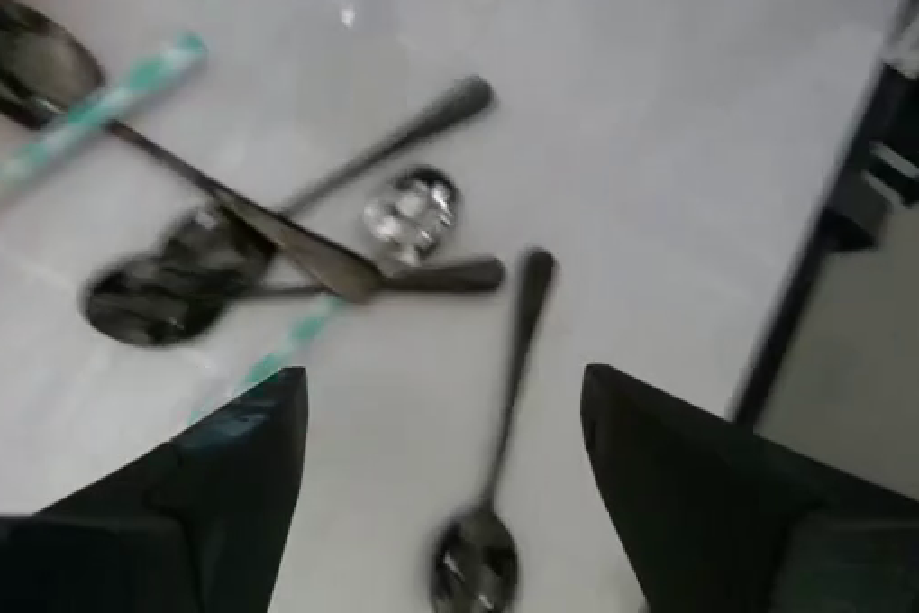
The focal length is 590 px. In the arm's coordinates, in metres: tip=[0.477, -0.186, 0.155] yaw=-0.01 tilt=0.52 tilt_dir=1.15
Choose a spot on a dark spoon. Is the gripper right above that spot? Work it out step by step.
Dark spoon: pixel (476, 556)
Going straight down, the gripper lands at: (333, 382)
Gap right in the image ≈ 0.058 m
Gap up in the image ≈ -0.072 m
Image right, in the arm's axes = (cos(yaw), sin(yaw)) = (cos(-0.01), sin(-0.01)) = (1.000, -0.010)
Image up, in the arm's axes = (-sin(yaw), cos(yaw)) = (0.010, 1.000)
Move = gap right × image right + gap up × image up = 0.058 × (1.000, -0.010) + (-0.072) × (0.010, 1.000) = (0.057, -0.073) m
Goal = tip + move = (0.477, -0.186) + (0.057, -0.073) = (0.534, -0.259) m
Length of the move = √(0.057² + (-0.073)²) = 0.093 m
Lined up (within 0.02 m)? 0.093 ≥ 0.02, so no
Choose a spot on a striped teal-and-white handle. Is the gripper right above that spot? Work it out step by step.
Striped teal-and-white handle: pixel (164, 69)
Going straight down, the gripper lands at: (333, 382)
Gap right in the image ≈ -0.073 m
Gap up in the image ≈ 0.131 m
Image right, in the arm's axes = (cos(yaw), sin(yaw)) = (cos(-0.01), sin(-0.01)) = (1.000, -0.010)
Image up, in the arm's axes = (-sin(yaw), cos(yaw)) = (0.010, 1.000)
Move = gap right × image right + gap up × image up = -0.073 × (1.000, -0.010) + 0.131 × (0.010, 1.000) = (-0.072, 0.132) m
Goal = tip + move = (0.477, -0.186) + (-0.072, 0.132) = (0.405, -0.054) m
Length of the move = √((-0.072)² + 0.132²) = 0.150 m
Lined up (within 0.02 m)? 0.150 ≥ 0.02, so no
